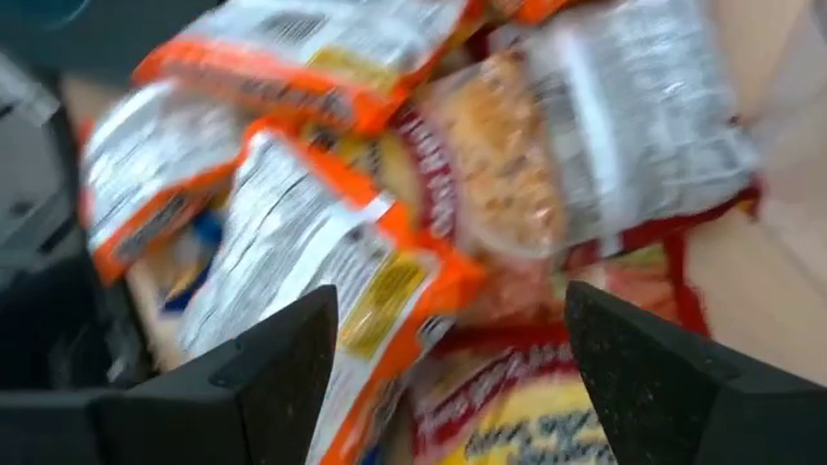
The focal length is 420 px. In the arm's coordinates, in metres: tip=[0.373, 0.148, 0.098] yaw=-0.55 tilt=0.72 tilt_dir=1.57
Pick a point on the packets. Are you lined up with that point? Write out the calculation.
Packets: at (427, 194)
Going straight down, the gripper lands at: (503, 314)
Error right in the picture ≈ -0.026 m
Error up in the picture ≈ 0.048 m
Picture right, in the arm's axes = (cos(yaw), sin(yaw)) = (cos(-0.55), sin(-0.55)) = (0.853, -0.523)
Picture up, in the arm's axes = (-sin(yaw), cos(yaw)) = (0.523, 0.853)
Move = error right × picture right + error up × picture up = -0.026 × (0.853, -0.523) + 0.048 × (0.523, 0.853) = (0.003, 0.055) m
New position = tip + move = (0.373, 0.148) + (0.003, 0.055) = (0.376, 0.203) m
Distance to move = √(0.003² + 0.055²) = 0.055 m
Lined up (within 0.02 m)? 0.055 ≥ 0.02, so no
